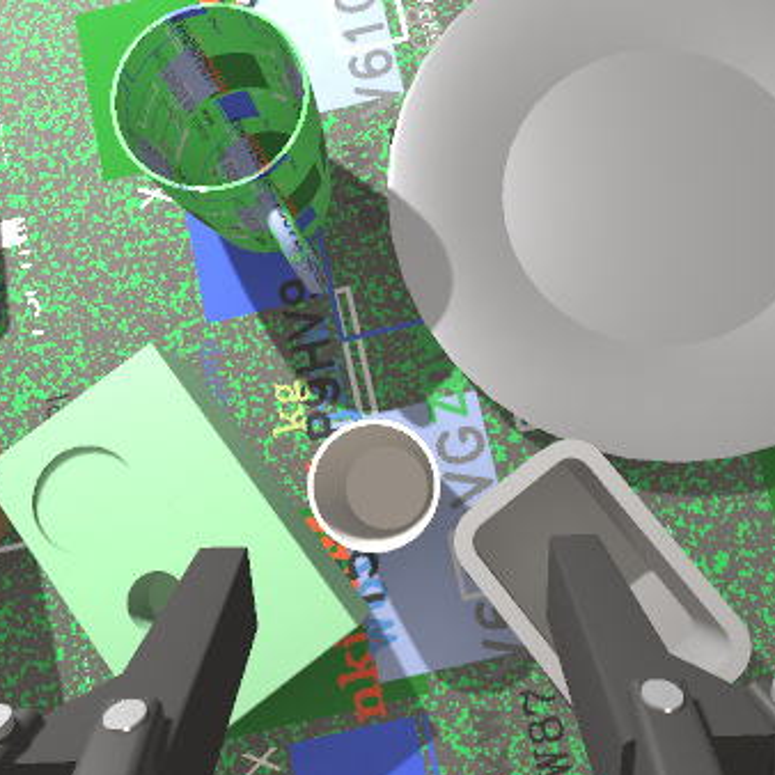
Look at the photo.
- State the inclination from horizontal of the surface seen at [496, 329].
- 10°
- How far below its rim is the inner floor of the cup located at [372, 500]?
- 5.3 cm
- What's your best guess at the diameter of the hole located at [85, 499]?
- 4.5 cm
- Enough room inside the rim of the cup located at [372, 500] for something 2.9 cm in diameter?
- Yep
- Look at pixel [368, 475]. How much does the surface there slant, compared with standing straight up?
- 90°
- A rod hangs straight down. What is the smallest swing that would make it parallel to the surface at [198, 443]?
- 90°
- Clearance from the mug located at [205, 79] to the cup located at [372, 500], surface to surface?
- 5.9 cm
